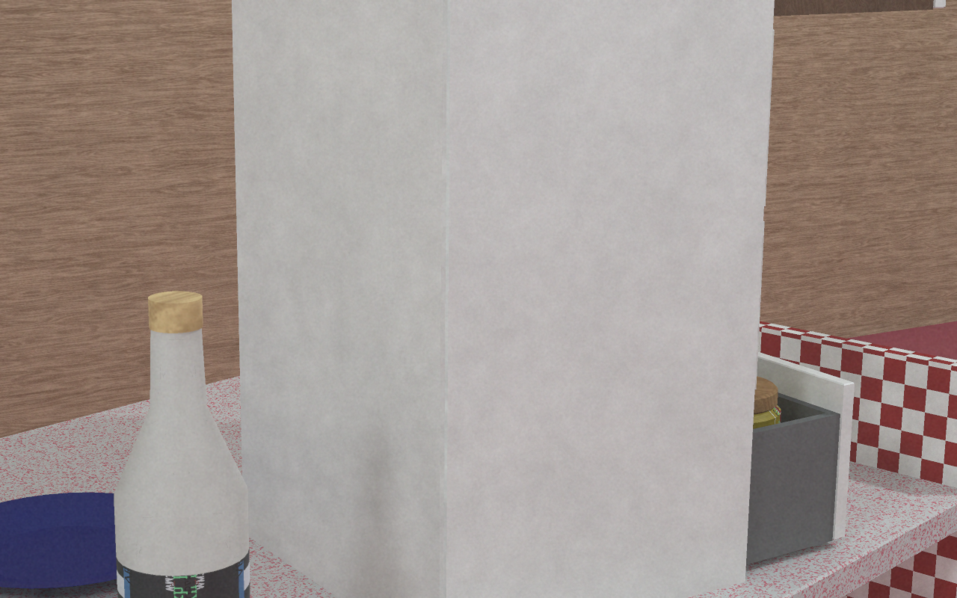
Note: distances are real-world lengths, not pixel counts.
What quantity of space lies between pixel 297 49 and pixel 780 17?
3.641 meters

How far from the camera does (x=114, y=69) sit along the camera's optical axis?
3796 millimetres

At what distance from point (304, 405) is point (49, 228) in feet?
8.630

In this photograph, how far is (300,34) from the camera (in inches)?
48.93

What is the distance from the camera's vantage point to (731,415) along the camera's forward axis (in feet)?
4.251

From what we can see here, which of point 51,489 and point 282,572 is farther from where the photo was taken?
point 51,489

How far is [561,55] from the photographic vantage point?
1139mm

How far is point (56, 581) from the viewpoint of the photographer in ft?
4.317

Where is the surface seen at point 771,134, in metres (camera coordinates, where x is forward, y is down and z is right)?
(4.780, -0.461, 0.818)

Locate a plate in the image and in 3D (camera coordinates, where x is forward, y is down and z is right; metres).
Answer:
[57, 540], at (1.397, 0.198, -0.344)

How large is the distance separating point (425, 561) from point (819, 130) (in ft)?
12.701

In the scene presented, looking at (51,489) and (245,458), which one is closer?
(245,458)

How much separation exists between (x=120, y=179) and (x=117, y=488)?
2970 millimetres

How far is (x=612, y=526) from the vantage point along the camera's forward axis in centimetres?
124.9

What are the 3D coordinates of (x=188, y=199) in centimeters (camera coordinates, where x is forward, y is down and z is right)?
(394.7, -22.9, -67.1)

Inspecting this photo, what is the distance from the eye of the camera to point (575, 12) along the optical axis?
1.138 meters

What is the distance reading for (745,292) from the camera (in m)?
1.279

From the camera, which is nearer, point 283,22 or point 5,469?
point 283,22
